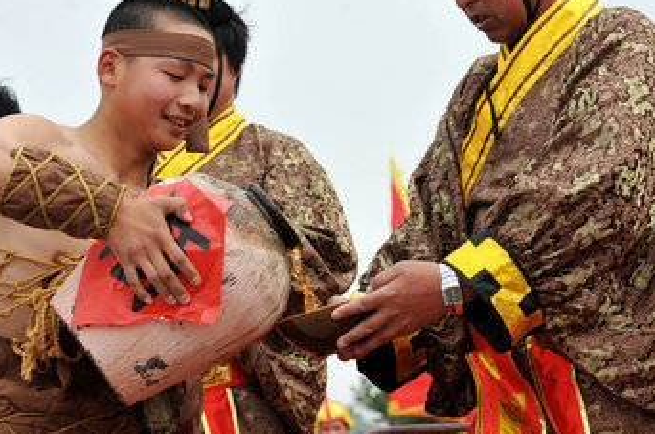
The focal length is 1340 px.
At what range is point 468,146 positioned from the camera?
12.3 feet

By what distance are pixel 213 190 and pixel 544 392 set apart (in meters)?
1.04

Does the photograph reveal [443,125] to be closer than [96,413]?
No

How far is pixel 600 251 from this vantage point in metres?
3.20

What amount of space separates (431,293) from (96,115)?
0.94 metres

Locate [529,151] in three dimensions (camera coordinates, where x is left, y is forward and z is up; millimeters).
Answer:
(-530, 3519, 171)

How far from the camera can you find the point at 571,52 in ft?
11.7

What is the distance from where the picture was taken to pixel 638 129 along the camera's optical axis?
327cm

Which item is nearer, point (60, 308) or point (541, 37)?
point (60, 308)

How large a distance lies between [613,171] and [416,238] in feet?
2.42

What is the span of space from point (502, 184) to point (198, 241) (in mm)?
1024

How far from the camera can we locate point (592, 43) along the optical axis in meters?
3.50

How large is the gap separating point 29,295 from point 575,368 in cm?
132

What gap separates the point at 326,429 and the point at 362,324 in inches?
341

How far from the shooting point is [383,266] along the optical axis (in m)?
3.74

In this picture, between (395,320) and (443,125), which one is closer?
(395,320)

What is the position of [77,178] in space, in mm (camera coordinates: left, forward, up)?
(531, 2865, 82)

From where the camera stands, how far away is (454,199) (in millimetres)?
3707

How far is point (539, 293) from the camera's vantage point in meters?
3.19

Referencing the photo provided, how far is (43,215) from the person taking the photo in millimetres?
2838

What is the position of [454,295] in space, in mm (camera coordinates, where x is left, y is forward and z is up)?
(-297, 3145, -183)
